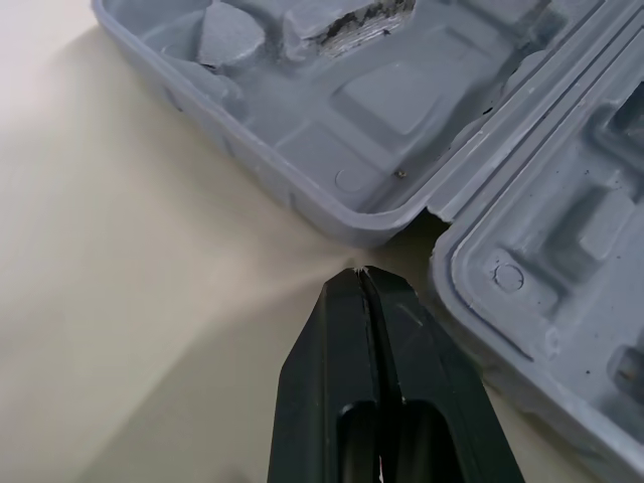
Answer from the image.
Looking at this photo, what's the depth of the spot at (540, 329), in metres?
0.087 metres.
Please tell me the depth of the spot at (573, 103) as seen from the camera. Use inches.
Estimated at 4.5 inches.
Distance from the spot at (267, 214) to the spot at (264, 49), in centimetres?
Just about 6.7 centimetres.
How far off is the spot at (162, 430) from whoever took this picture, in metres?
Depth: 0.095 metres.
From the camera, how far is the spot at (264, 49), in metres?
The spot at (264, 49) sits about 0.143 metres away.
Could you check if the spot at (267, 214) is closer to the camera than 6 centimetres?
No.
